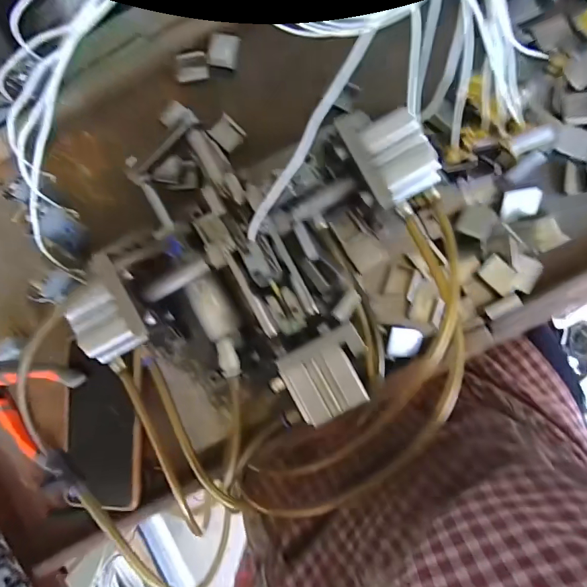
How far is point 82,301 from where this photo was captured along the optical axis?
310 millimetres

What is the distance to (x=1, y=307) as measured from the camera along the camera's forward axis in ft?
1.407

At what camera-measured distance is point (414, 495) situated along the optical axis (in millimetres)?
319

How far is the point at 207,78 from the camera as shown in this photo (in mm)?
389

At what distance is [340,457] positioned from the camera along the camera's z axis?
321 mm

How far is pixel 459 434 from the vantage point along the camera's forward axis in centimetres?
35.1

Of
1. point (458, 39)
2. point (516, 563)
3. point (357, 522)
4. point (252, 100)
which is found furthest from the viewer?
point (252, 100)

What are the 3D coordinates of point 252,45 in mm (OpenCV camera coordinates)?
(-40, -245, 388)

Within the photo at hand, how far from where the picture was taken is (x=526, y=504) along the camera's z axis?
23.8cm

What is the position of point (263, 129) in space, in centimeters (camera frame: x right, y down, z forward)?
(-3.0, -16.3, 38.9)

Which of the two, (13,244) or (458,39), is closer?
(458,39)

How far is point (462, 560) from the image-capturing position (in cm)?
21.9

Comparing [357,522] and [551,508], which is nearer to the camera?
[551,508]

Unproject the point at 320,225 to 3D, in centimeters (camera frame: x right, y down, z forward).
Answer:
(2.3, -5.9, 34.1)

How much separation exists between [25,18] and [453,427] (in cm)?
53.3

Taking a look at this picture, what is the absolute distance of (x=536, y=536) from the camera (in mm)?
213

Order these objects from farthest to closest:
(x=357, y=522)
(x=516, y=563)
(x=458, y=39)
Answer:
(x=357, y=522), (x=458, y=39), (x=516, y=563)

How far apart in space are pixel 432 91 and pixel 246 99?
0.584 feet

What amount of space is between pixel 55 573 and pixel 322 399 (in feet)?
1.103

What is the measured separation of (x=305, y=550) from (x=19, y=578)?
0.278 metres

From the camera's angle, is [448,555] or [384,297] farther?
[384,297]

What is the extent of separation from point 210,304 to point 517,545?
10.42 inches

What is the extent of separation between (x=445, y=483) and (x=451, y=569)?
9.5 cm
